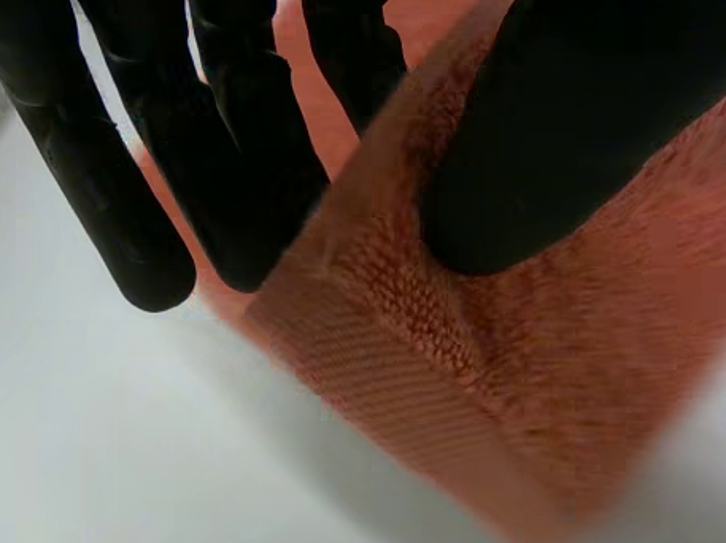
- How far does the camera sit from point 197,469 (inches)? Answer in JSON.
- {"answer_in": 11.8}
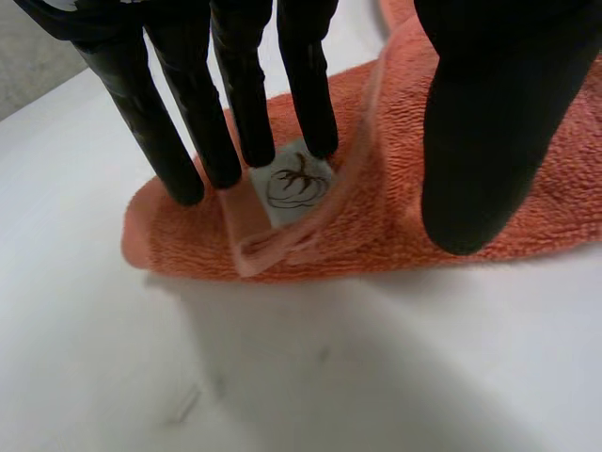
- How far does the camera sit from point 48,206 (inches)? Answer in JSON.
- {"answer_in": 13.0}
